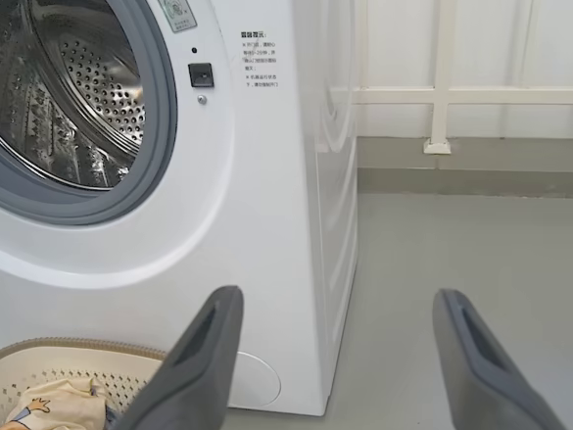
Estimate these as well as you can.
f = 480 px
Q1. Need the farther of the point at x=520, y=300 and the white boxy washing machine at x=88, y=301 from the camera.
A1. The point at x=520, y=300.

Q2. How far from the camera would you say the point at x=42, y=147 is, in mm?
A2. 657 millimeters.

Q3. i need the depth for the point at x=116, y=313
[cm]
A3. 60.3 centimeters.

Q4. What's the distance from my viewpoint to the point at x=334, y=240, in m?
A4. 0.647 meters.

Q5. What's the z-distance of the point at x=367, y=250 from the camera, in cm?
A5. 100.9 centimeters.

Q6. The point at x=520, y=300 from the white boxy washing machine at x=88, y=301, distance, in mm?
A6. 679 millimeters.

